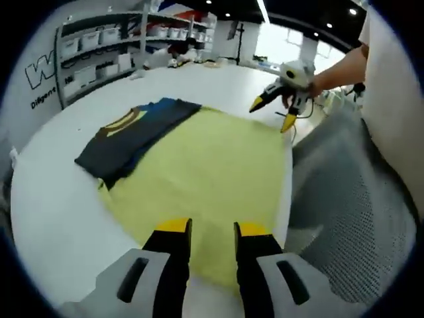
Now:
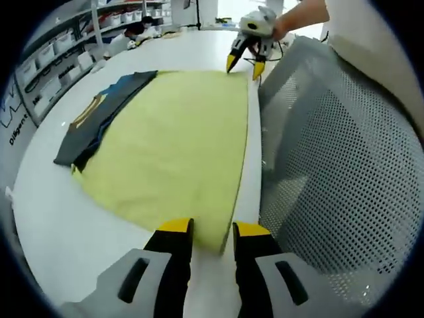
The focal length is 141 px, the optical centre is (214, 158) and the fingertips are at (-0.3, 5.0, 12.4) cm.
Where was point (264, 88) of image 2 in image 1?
[296, 148]
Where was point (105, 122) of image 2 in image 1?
[143, 146]
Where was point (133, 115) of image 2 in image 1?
[173, 148]
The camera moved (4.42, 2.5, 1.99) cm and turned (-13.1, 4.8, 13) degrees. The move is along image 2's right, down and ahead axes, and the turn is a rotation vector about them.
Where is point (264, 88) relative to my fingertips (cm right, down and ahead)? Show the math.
Match in image 1: (296, 148)
Lens distortion: too large to triangulate
Depth by eye ≈ 26.4 cm
Right of the camera ≈ 10.8 cm
Down from the camera ≈ -15.2 cm
Offset = (right, down, depth) - fingertips = (10.8, -15.2, 26.4) - (-0.3, 5.0, 12.4) = (11.1, -20.2, 14.0) cm
If I closed now, would that point be between the fingertips? no
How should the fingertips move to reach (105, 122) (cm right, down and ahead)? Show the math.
Match in image 1: (143, 146)
Lens distortion: too large to triangulate
Depth by eye ≈ 20.6 cm
Right of the camera ≈ -21.4 cm
Down from the camera ≈ -7.1 cm
Offset = (right, down, depth) - fingertips = (-21.4, -7.1, 20.6) - (-0.3, 5.0, 12.4) = (-21.1, -12.1, 8.2) cm
If I closed now, would that point be between the fingertips? no
